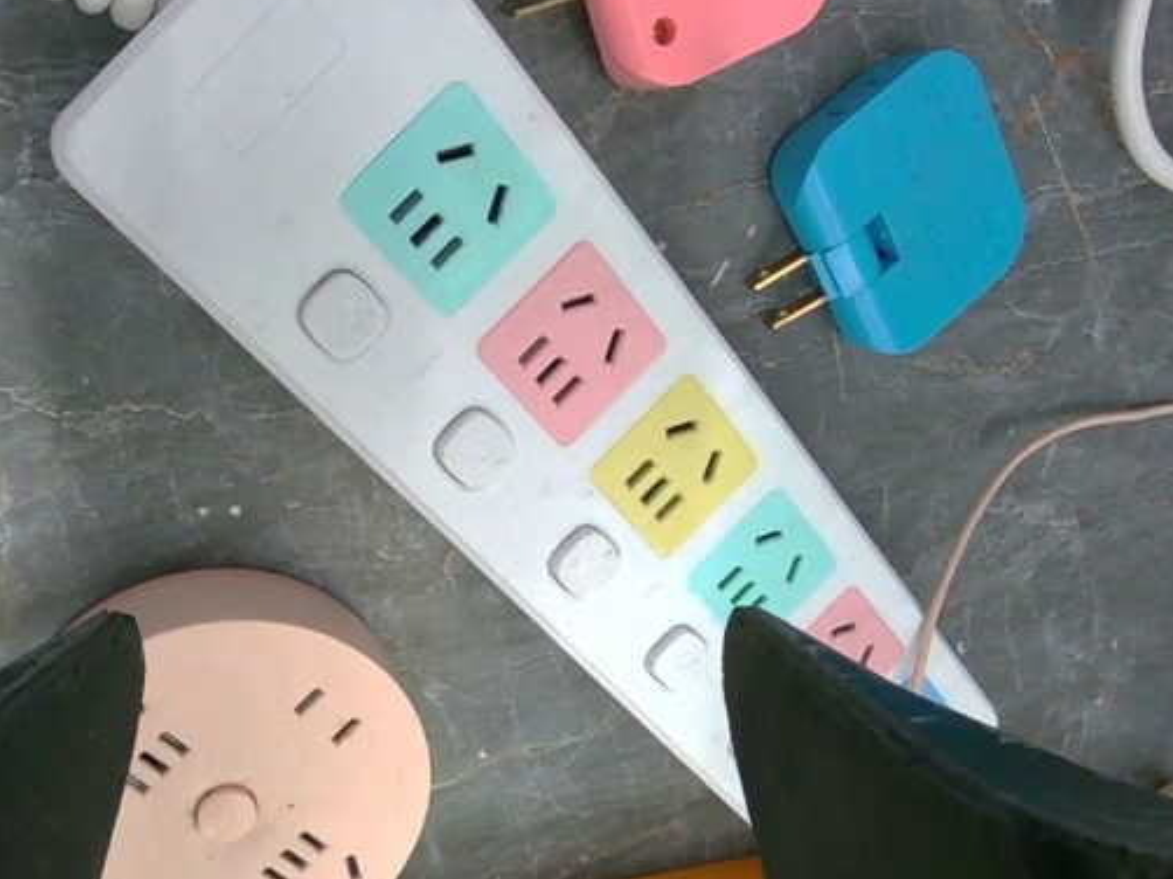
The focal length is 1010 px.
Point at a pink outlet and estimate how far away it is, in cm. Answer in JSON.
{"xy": [573, 342], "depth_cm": 22.1}
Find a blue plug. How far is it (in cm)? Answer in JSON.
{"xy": [889, 171], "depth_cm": 24.6}
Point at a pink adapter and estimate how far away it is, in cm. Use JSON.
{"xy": [690, 3], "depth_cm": 21.7}
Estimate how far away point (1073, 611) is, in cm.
34.8
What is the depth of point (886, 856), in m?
0.096
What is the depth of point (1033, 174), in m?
0.281
